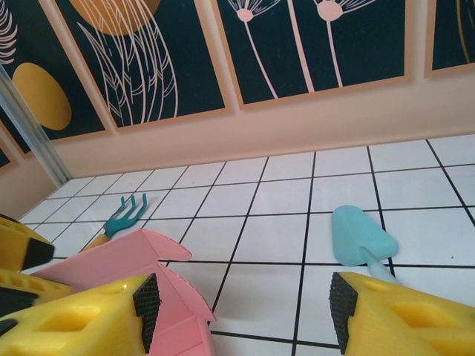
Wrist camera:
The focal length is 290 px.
> Do I correct left or right to get aligned with the light blue toy shovel near (361, 242)?
Right
> Do I correct left or right to get aligned with the pink paper box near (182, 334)?
Left
> How far ahead of the fingertips is the pink paper box, measured along the gripper's pointing direction?
11.4 cm
